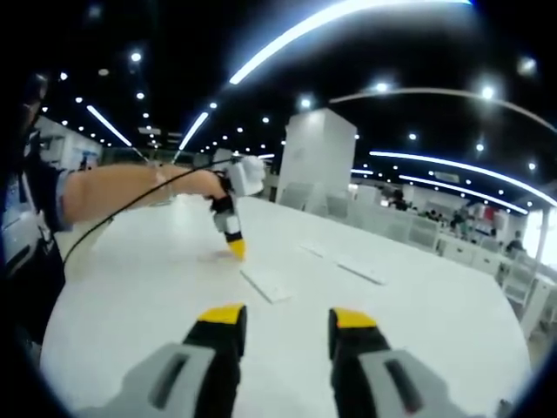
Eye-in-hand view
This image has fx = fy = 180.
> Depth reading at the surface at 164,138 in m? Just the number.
4.47
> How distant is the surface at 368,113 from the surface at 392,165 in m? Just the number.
2.61
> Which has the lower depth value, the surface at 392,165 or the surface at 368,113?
surface at 368,113
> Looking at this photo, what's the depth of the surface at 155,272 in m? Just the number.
0.25
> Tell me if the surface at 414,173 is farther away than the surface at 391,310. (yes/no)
Yes
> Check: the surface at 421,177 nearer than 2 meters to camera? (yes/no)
No
